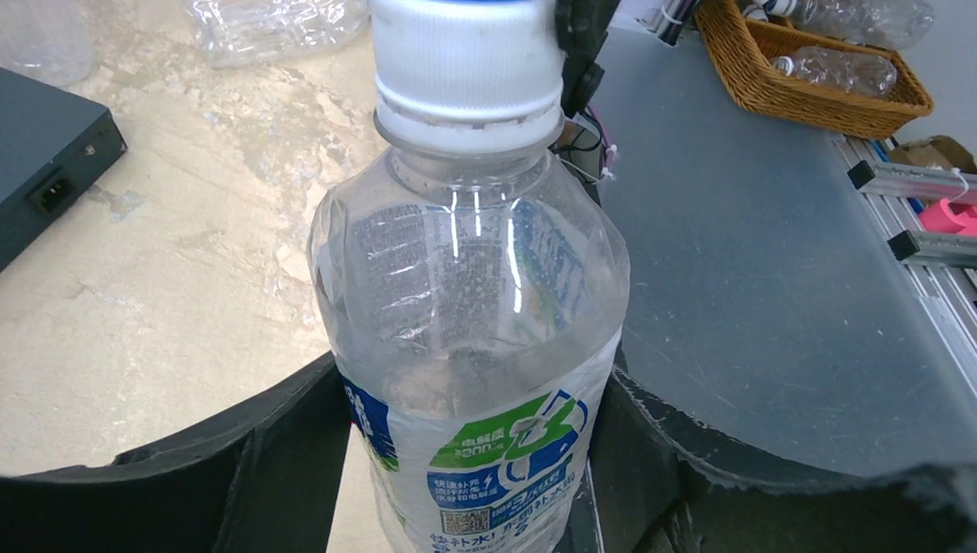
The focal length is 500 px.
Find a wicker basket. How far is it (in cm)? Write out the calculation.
Location: (807, 106)
Edge pixels: (705, 44), (925, 114)
Apparent size = sqrt((925 - 705)^2 + (114 - 44)^2) = 231 px
True size ≈ 30.9 cm
Depth = focal length * true size / apparent size = 500 * 30.9 / 231 = 66.9 cm
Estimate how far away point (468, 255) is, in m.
0.087
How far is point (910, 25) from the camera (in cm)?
71.6
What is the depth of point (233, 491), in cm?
7.4
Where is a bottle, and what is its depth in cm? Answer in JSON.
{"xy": [474, 311], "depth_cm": 8.7}
